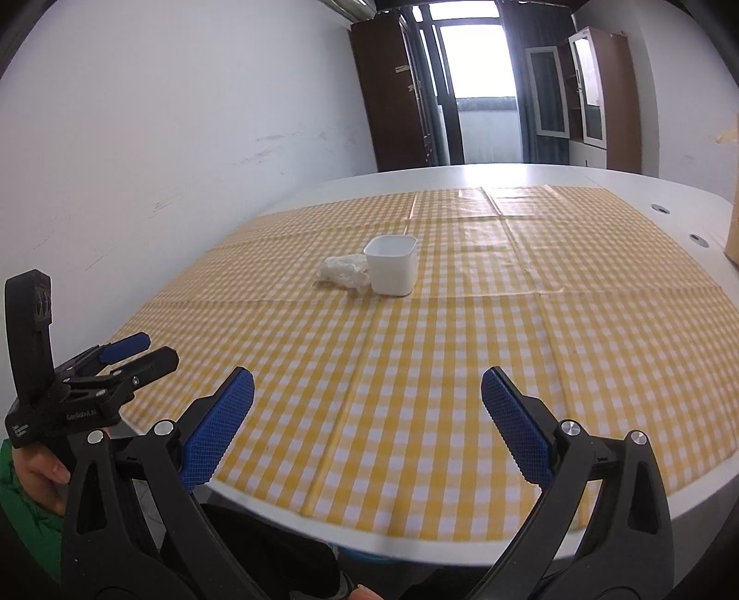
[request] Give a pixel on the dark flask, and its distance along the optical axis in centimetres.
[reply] There isn't a dark flask in this view.
[request] Where in the image do you see the white cup, and how far from the camera (in centimetres)?
[reply] column 391, row 264, 33.5 centimeters
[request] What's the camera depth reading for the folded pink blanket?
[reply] There isn't a folded pink blanket in this view.
[request] distance from camera to point column 545, row 209?
[reply] Depth: 50.9 centimeters.
